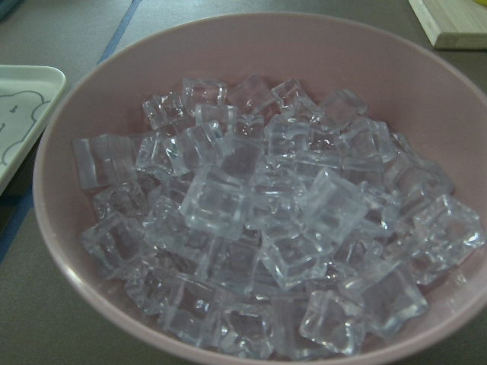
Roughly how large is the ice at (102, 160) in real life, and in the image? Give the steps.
Real size ~ 3.0 cm
Edges: (77, 164), (134, 155)
Size in pixels = sqrt((134 - 77)**2 + (164 - 155)**2) = 58 px
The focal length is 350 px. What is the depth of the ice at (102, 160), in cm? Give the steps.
Distance from the camera = focal length * real size / size in pixels = 350 * 3.0 / 58 = 18.1 cm
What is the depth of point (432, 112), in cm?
19.5
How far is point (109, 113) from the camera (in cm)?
19.2
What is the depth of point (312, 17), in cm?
21.6
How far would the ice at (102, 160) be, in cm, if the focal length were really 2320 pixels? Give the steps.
Distance from the camera = focal length * real size / size in pixels = 2320 * 3.0 / 58 = 120.0 cm
